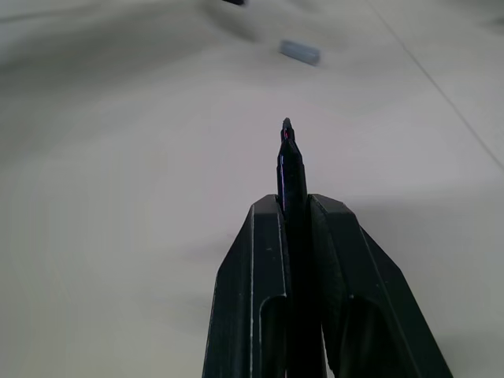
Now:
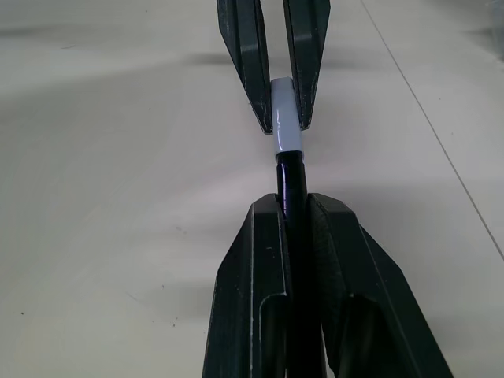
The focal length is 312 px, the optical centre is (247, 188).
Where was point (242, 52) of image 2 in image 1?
moved
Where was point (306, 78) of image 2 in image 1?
moved
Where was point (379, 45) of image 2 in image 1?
[390, 40]
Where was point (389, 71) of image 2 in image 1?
[404, 63]
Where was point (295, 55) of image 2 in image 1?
moved
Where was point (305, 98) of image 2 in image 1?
moved
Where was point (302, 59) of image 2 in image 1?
moved
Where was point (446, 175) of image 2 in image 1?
[478, 155]
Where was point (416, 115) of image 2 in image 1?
[438, 101]
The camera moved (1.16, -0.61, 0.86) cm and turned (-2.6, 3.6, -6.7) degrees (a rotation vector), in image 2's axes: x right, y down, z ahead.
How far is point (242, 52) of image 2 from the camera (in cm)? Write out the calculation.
In image 1: it moved, so can't triangulate
Depth ≈ 11.0 cm
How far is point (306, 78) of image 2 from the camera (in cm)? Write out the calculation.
In image 1: it moved, so can't triangulate
Depth ≈ 10.7 cm
